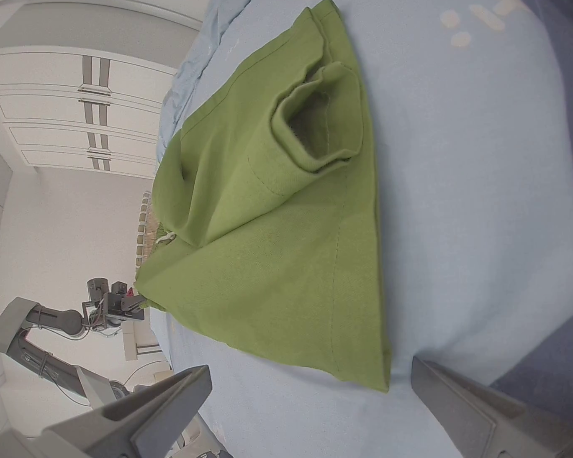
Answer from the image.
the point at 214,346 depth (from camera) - 23 centimeters
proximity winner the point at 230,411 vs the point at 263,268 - the point at 263,268
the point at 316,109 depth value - 12 centimeters
